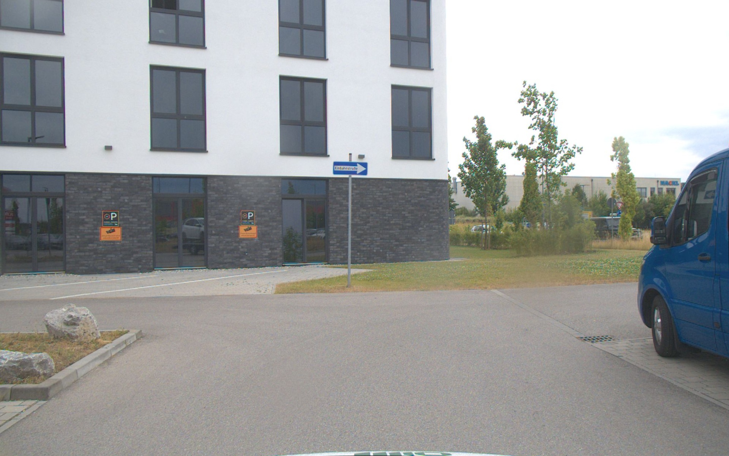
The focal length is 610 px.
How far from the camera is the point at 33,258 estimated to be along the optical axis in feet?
59.4

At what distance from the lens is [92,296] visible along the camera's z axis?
13003 millimetres

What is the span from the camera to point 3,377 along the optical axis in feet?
18.2

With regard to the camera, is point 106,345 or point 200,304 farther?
point 200,304

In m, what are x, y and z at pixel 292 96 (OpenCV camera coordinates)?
(-2.69, -4.21, 21.21)

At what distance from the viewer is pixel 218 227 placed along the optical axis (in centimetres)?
1976

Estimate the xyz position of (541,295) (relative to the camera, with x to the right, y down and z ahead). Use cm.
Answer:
(348, 137, 1247)

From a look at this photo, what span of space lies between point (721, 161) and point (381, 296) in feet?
24.4

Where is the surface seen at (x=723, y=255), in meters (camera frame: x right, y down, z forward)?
(3.45, 0.29, 6.00)

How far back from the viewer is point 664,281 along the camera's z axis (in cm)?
722

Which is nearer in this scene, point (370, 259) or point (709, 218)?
point (709, 218)

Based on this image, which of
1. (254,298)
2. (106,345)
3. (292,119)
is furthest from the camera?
(292,119)

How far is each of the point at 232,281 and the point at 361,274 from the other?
3632mm

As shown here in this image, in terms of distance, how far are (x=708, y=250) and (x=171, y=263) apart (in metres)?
16.6

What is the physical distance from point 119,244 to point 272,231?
186 inches

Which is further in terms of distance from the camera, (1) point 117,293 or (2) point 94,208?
(2) point 94,208

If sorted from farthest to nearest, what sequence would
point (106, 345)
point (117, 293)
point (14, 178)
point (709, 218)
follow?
point (14, 178) → point (117, 293) → point (106, 345) → point (709, 218)

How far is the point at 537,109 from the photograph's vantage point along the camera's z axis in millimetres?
25420

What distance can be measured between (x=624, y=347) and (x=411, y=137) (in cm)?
1549

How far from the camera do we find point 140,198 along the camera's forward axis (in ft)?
62.0

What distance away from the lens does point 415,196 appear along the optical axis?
73.6ft

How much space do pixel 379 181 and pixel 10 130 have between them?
11.6 meters

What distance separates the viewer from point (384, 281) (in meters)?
15.6
